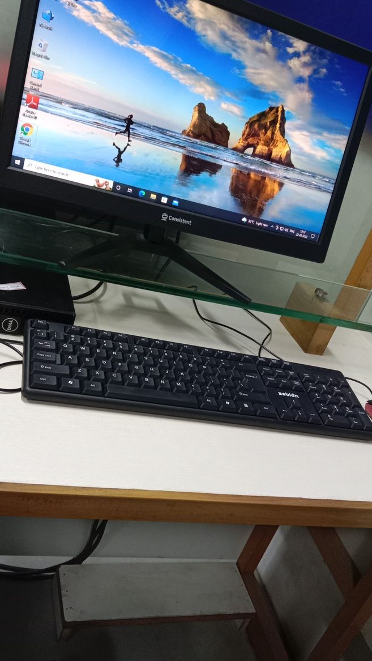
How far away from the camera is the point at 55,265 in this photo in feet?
2.76

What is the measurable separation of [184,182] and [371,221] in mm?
588

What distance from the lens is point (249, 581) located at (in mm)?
1545

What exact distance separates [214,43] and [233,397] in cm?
53

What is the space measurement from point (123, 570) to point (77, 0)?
4.14 feet

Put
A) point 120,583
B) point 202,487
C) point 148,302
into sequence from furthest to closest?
1. point 120,583
2. point 148,302
3. point 202,487

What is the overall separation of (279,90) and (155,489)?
2.14 ft

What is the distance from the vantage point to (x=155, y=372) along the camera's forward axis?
0.75 m

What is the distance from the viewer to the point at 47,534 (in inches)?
55.5

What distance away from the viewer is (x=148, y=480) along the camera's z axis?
1.99 feet

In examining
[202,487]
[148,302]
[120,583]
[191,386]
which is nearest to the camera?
[202,487]

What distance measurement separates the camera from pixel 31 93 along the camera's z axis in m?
0.77

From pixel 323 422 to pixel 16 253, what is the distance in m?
0.53

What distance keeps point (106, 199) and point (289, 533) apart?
1.10 m

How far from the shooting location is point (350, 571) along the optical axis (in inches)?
45.2

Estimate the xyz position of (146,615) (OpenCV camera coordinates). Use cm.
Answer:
(-9, 68, 130)

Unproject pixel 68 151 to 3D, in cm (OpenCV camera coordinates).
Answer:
(-18, -27, 80)

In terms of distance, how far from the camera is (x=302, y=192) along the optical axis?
3.04 feet

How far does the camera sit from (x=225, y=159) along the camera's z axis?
0.87 m

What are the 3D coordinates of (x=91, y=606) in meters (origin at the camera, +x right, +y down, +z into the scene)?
(-0.22, 0.64, 1.27)

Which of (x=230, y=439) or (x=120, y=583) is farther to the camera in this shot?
(x=120, y=583)

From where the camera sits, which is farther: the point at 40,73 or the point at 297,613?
the point at 297,613
